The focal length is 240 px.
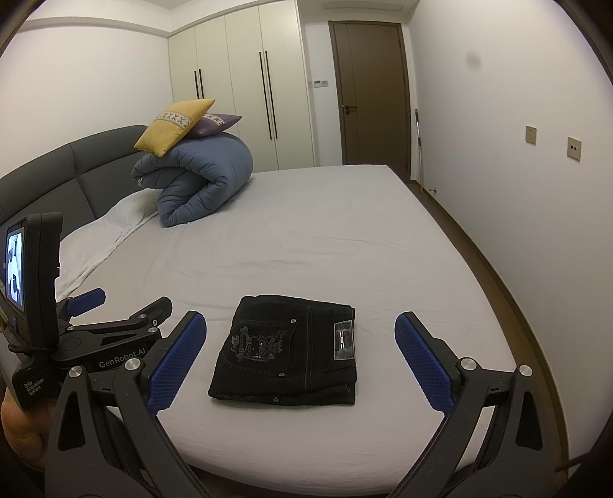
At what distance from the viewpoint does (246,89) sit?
7.008 ft

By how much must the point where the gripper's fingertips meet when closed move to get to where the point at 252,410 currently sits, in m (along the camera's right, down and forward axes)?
(-0.086, 0.244, 0.210)

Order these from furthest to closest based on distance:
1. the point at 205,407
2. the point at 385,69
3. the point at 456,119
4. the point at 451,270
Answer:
the point at 385,69
the point at 456,119
the point at 451,270
the point at 205,407

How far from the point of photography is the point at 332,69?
89.93 inches

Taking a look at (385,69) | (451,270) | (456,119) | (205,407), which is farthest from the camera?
(385,69)

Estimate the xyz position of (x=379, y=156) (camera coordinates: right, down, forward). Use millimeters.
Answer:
(1003, -1189, 2809)

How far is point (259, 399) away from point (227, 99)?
9.155ft

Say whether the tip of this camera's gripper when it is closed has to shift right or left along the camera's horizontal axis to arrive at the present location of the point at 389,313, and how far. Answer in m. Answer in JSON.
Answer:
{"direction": "right", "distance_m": 0.190}

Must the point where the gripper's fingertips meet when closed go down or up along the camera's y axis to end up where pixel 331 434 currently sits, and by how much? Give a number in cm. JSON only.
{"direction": "down", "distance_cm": 26.1}

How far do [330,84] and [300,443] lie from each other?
3.151 meters

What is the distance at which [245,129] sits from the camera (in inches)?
93.39

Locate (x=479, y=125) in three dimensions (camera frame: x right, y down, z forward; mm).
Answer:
(1355, -937, 1257)

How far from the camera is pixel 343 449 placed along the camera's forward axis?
26.9cm

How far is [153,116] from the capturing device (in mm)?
2001

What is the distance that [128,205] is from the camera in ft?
4.196

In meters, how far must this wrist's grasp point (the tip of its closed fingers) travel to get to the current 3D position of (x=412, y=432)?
0.343

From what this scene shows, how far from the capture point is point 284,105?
2.217 metres

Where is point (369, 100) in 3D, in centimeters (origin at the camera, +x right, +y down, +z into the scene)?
(83.9, -181.7, 244.8)

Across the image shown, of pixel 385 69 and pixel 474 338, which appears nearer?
pixel 474 338

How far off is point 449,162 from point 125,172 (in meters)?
2.982

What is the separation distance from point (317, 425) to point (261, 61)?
2.856 meters

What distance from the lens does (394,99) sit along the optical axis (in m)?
2.390

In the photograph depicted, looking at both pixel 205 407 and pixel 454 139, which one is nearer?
pixel 205 407

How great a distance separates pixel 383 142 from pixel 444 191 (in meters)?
1.069

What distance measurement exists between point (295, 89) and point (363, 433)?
269.3 centimetres

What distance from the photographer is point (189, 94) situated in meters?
2.184
